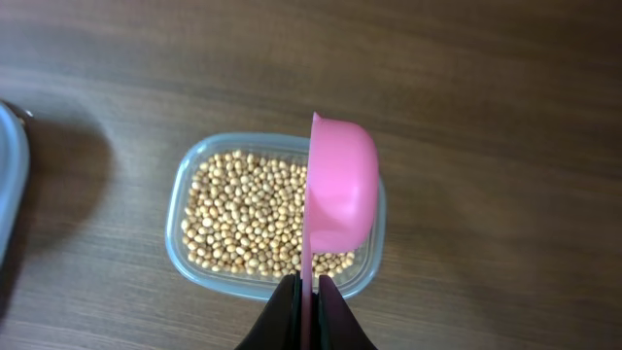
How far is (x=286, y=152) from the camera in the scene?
0.252m

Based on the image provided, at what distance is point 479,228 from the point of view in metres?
0.312

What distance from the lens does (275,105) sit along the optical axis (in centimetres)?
32.5

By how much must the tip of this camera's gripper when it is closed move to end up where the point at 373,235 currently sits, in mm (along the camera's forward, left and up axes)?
(142, -50, -11)

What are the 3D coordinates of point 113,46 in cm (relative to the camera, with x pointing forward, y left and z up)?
(32.8, 20.4, 13.5)

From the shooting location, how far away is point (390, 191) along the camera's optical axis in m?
0.314

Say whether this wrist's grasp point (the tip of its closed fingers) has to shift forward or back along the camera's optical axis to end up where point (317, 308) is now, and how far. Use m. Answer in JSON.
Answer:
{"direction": "back", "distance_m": 0.017}

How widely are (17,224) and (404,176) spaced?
37.2cm

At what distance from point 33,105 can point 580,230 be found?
566mm

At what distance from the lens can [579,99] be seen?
343 mm

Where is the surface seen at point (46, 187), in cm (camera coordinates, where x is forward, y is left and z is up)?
(29.9, 25.1, -1.2)

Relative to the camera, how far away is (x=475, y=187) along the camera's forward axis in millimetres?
319

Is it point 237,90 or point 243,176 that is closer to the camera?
point 243,176

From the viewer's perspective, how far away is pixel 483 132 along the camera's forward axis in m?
0.330

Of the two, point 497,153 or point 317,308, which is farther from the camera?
point 497,153

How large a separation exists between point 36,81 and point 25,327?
235mm

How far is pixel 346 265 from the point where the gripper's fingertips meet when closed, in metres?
0.172

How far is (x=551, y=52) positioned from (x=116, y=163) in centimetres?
48.2

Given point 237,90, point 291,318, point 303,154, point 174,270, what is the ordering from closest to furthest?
point 291,318 < point 303,154 < point 174,270 < point 237,90

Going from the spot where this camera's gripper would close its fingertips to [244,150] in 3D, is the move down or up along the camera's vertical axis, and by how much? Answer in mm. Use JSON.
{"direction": "up", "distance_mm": 54}

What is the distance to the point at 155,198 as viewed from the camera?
30.2 centimetres

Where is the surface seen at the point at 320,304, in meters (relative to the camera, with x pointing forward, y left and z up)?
(0.073, -0.003, -0.030)

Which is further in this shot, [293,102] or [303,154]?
[293,102]

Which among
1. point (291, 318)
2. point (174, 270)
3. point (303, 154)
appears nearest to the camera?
point (291, 318)

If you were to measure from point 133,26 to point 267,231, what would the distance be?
26.6 cm

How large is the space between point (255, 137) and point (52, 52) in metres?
0.255

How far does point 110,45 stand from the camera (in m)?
0.328
